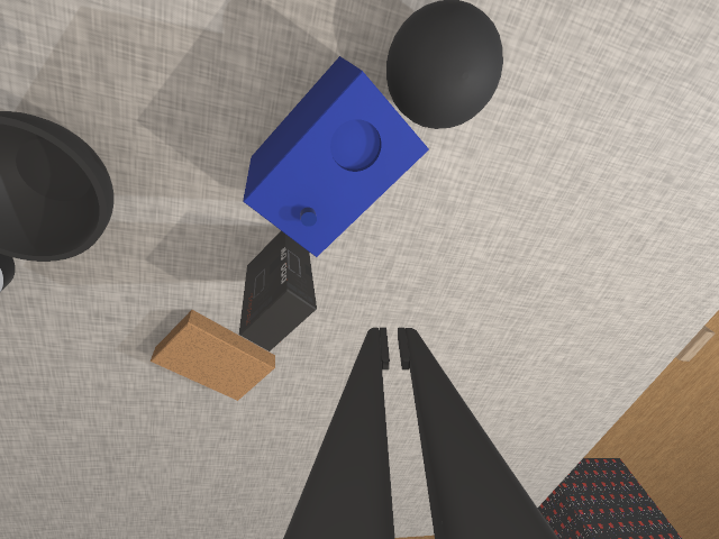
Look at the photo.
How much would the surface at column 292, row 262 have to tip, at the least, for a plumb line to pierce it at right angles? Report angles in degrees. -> 90
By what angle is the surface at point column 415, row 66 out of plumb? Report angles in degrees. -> 42
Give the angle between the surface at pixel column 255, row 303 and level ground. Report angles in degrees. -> 90
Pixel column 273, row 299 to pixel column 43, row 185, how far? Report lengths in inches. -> 7
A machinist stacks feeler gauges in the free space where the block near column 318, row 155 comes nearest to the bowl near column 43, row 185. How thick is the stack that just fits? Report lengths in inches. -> 3
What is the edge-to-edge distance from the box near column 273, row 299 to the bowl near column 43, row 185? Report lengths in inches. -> 4
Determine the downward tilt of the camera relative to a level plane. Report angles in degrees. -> 56
